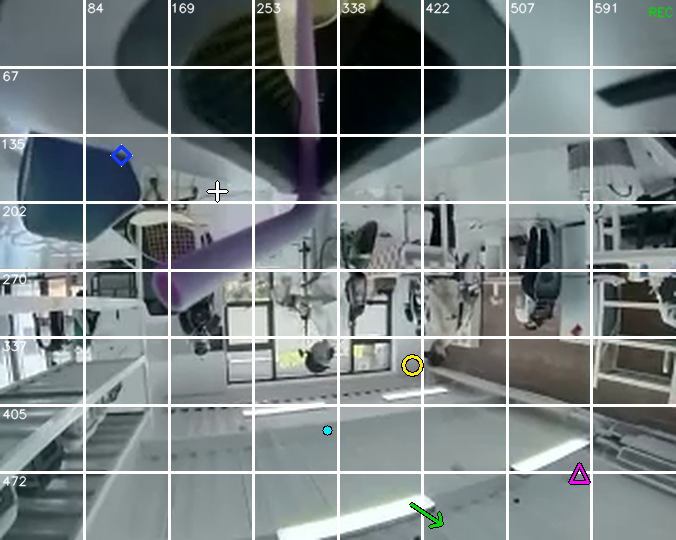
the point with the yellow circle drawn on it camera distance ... 4.8 metres
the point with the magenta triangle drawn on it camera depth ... 2.7 metres
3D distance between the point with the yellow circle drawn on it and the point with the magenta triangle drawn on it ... 2.7 metres
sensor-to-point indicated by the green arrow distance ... 2.1 metres
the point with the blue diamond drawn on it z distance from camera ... 1.0 metres
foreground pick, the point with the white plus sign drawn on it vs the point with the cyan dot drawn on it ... the point with the white plus sign drawn on it
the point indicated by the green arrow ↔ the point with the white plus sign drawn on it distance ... 3.6 metres
